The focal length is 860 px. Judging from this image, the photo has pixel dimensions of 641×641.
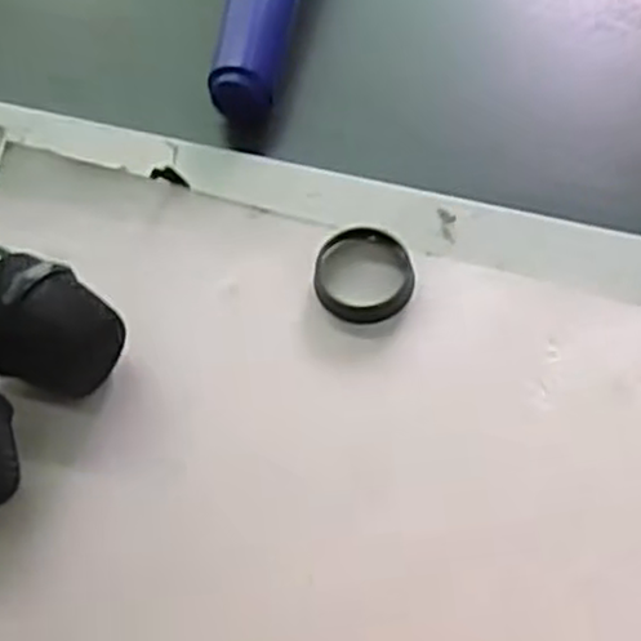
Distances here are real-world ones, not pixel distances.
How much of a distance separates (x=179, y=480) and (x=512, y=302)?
0.157 metres

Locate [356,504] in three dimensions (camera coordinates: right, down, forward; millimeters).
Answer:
(14, 71, 327)

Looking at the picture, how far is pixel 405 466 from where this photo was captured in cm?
33.2

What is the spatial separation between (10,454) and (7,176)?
0.149 meters

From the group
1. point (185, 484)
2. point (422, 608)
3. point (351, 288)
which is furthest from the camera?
point (351, 288)

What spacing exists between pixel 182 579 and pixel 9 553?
6.9cm

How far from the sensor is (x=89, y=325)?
35.6 centimetres

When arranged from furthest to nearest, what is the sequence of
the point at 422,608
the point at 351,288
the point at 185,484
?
the point at 351,288 > the point at 185,484 > the point at 422,608

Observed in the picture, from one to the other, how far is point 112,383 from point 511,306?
0.561 ft

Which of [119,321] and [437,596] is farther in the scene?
[119,321]

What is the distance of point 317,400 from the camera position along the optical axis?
35.1cm

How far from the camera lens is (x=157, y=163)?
42.4 cm

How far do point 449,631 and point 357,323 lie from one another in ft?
0.445

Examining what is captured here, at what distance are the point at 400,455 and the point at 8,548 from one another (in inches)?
6.10

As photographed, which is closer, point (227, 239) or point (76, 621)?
point (76, 621)

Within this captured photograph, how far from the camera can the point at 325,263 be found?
0.381 meters

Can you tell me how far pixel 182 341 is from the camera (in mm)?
371

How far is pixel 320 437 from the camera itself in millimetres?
342

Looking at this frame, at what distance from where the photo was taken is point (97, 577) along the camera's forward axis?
0.325 meters

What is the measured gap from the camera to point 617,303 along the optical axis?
0.369 metres

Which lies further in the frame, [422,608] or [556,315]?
[556,315]

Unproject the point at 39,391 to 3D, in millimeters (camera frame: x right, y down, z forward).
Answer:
(-113, 30, 362)

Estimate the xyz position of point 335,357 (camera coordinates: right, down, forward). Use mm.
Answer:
(7, 16, 362)
